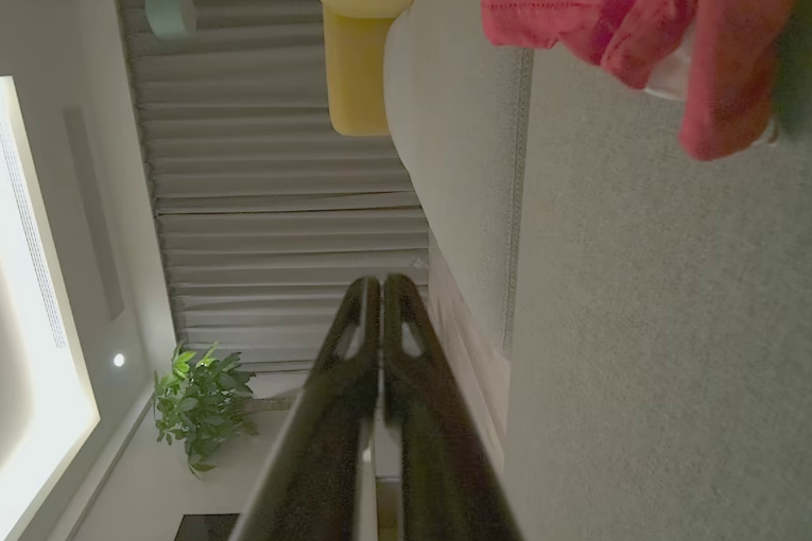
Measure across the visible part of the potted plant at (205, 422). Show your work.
True span: about 74.1 cm
Opposite edges: (201, 356), (209, 470)
Apparent span = sqrt((209 - 201)^2 + (470 - 356)^2) = 114 px
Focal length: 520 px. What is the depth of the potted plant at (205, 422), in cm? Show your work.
Depth = focal length * true span / apparent span = 520 * 74.1 / 114 = 338.0 cm
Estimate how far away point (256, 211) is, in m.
3.878
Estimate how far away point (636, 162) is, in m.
0.214
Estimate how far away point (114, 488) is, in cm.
319.1
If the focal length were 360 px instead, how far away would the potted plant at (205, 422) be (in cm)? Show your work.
Depth = focal length * true span / apparent span = 360 * 74.1 / 114 = 234.0 cm
